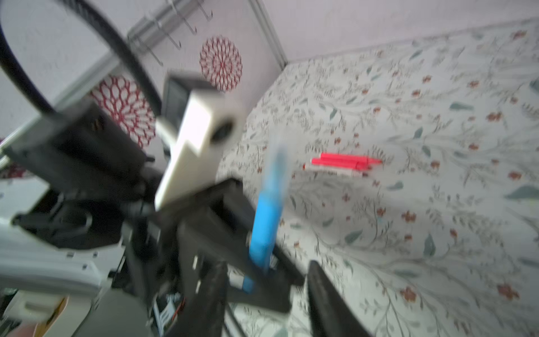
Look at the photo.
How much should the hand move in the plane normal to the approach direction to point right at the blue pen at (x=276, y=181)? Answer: right 0.006 meters, up 0.037 meters
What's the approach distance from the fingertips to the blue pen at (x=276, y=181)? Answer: 0.019 meters
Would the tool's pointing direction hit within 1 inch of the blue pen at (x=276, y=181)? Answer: no
